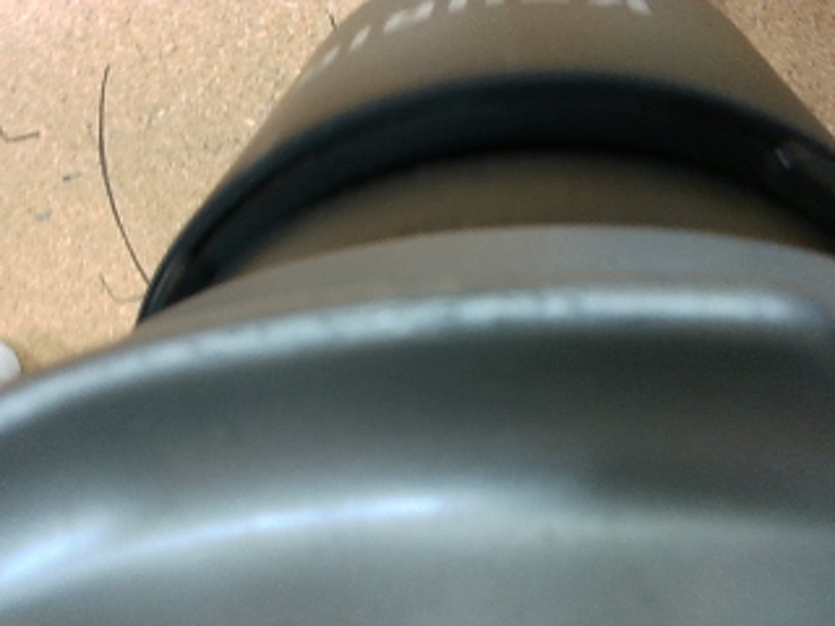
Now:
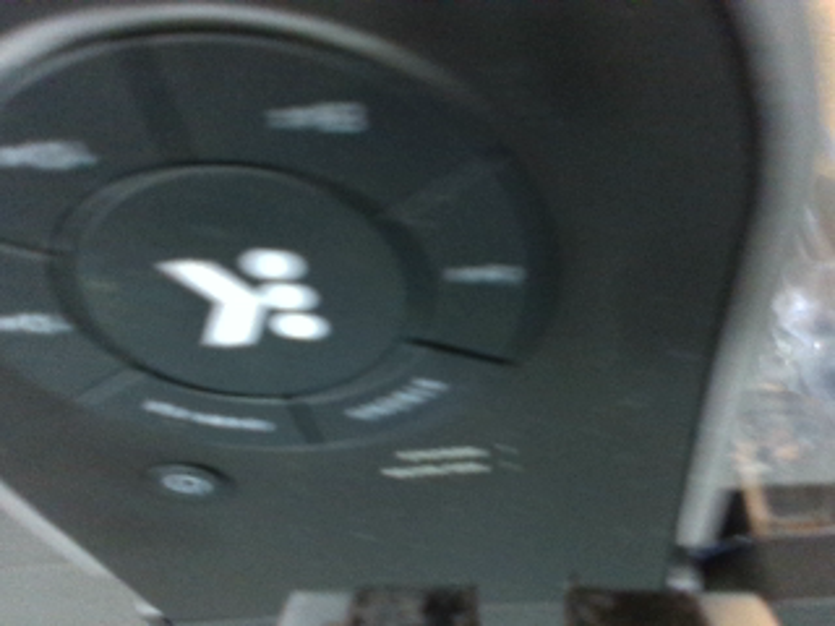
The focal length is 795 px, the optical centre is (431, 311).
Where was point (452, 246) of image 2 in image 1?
out of view
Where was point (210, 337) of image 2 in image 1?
out of view
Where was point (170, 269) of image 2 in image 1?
out of view
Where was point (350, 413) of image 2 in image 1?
out of view
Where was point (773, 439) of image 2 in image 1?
out of view
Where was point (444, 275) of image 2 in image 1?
out of view
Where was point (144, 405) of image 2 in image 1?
out of view
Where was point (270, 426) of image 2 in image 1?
out of view
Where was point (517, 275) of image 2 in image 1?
out of view
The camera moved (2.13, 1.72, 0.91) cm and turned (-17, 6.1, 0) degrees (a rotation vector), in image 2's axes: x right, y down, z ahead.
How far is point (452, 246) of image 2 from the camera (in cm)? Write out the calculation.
Match in image 1: out of view, so can't triangulate
Depth by eye: about 8.3 cm
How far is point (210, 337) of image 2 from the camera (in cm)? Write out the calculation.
Match in image 1: out of view, so can't triangulate
Depth by eye: about 9.5 cm
